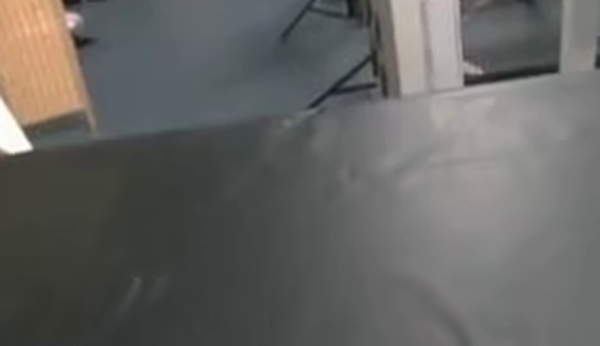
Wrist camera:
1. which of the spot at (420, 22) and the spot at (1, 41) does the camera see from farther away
the spot at (1, 41)
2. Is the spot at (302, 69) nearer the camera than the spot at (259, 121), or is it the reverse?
the spot at (259, 121)
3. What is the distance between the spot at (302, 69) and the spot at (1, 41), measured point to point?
1.20 m
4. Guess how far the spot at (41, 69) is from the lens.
2.68 m
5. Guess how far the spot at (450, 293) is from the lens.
0.38 m
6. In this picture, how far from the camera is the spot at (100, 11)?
4.59 m
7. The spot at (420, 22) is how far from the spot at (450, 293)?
0.97 m
